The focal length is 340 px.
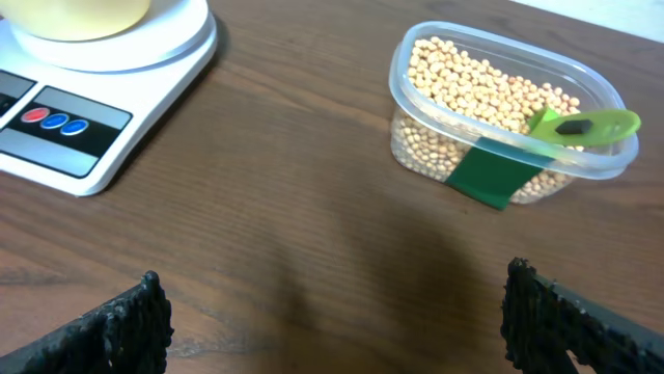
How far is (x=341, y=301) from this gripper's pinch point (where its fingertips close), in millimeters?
107

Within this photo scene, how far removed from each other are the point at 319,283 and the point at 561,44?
45.5 cm

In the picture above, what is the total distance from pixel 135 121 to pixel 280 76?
0.432 feet

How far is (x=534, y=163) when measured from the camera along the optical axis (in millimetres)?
192

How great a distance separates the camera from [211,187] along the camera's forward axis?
22.8cm

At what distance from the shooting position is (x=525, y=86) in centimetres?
26.3

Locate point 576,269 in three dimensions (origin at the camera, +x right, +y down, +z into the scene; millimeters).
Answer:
(173, 59, 233)

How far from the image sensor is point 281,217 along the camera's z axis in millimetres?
223

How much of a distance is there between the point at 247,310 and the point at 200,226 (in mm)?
61

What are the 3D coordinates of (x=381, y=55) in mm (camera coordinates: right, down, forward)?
(55, -135, 351)

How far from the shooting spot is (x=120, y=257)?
0.192 metres

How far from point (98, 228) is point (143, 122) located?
7.5 centimetres

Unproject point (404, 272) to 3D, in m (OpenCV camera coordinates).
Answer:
(0.048, 0.055, 0.213)

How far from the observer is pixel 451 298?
0.207 metres

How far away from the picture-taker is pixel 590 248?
0.246 meters

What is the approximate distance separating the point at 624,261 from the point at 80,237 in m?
0.365

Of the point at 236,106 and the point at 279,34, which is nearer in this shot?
the point at 236,106

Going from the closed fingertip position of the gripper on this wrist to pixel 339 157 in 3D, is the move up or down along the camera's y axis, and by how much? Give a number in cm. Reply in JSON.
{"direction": "up", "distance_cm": 5.6}

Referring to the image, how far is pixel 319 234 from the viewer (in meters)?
0.220

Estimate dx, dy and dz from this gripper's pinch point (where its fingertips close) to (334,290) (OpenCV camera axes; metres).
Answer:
(0.004, 0.027, 0.105)

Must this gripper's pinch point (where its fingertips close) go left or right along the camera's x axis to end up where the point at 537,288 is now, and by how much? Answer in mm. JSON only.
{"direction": "right", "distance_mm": 49}

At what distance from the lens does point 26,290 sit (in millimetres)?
175

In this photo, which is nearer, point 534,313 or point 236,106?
point 534,313

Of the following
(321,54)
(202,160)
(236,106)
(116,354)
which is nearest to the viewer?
(116,354)

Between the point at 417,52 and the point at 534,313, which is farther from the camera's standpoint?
the point at 417,52

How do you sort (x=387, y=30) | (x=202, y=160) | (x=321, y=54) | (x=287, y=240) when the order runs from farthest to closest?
(x=387, y=30)
(x=321, y=54)
(x=202, y=160)
(x=287, y=240)

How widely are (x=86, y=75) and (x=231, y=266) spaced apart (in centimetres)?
17.8
